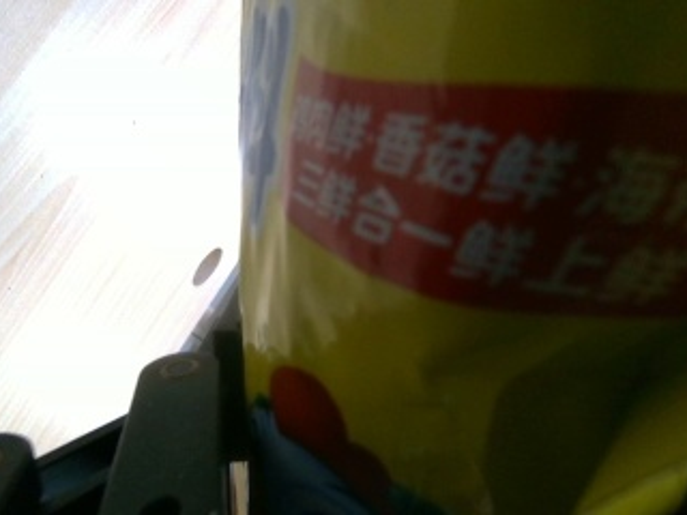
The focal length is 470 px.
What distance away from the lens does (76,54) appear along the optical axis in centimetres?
21.7

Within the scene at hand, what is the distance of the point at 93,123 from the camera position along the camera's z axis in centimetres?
25.2

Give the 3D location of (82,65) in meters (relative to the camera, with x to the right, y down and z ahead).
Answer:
(-0.126, -0.093, 0.224)

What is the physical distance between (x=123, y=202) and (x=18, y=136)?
4.16 inches

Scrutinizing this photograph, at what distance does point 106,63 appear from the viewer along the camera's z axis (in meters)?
0.236

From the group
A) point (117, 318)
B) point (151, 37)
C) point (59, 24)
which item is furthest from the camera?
point (117, 318)

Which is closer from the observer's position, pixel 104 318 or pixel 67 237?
pixel 67 237

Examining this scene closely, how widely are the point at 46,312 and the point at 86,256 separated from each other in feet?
0.146

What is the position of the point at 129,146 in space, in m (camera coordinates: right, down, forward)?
(-0.133, -0.069, 0.291)

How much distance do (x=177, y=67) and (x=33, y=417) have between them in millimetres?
298

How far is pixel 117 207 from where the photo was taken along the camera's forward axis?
31.5cm

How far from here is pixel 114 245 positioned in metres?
0.339

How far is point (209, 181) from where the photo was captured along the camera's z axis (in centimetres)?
41.0

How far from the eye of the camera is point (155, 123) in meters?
0.300

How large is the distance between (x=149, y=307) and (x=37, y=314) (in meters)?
0.146

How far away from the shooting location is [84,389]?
1.394ft

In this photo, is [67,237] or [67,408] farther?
[67,408]

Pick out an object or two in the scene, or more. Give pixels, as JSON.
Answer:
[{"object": "pouch", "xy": [535, 258]}]
